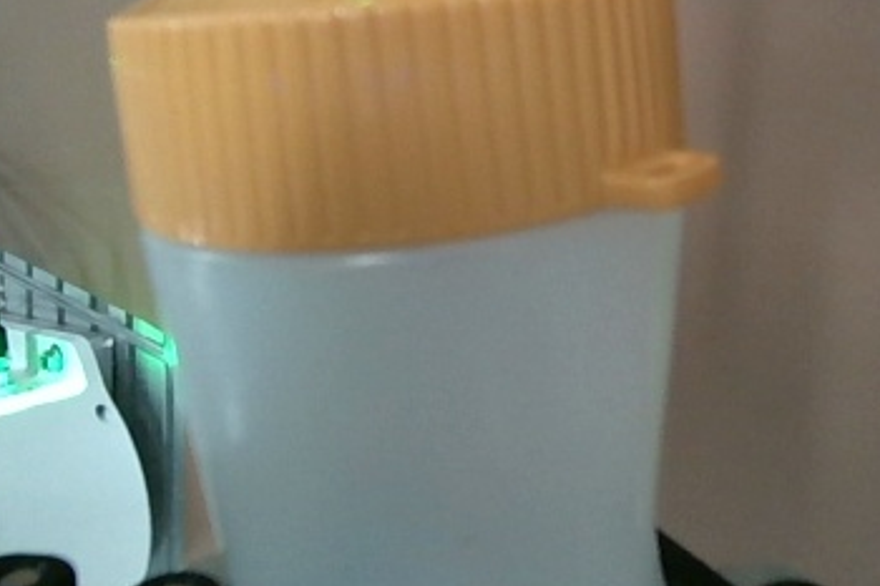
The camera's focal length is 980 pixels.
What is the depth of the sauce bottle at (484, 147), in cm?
8.2
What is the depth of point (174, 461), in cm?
53.8
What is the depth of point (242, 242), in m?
0.073
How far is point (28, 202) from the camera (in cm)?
60.5
